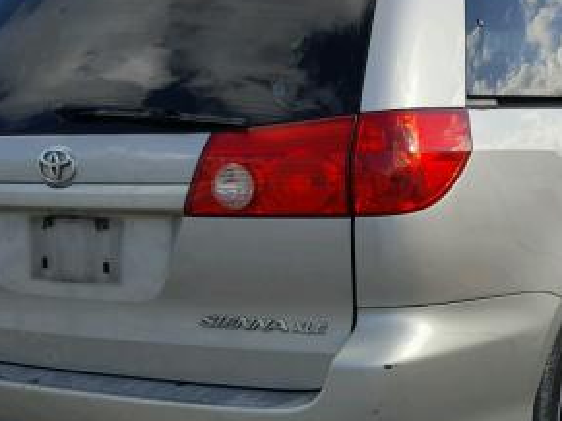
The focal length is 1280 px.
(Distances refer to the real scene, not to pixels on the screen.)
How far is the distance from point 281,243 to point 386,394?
0.43 metres

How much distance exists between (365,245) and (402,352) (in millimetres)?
264

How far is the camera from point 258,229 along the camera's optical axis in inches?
120

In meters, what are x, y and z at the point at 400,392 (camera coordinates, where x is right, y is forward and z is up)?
(0.28, 2.99, -0.43)

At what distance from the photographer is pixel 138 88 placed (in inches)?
130

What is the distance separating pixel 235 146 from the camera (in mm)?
3088

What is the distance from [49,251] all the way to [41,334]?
0.22 metres

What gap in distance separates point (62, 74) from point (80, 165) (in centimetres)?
32

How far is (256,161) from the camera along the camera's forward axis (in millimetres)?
3061

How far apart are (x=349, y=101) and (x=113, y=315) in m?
0.82

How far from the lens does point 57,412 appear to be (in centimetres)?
334

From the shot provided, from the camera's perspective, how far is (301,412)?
302 cm

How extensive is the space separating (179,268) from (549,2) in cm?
141

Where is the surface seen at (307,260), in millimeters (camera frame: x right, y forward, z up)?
(62, 3027, -119)

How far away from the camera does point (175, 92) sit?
3.23m

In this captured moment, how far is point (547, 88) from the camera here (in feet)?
11.8

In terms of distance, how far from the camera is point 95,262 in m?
3.30

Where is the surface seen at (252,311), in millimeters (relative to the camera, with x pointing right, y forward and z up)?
(-67, 3089, -243)
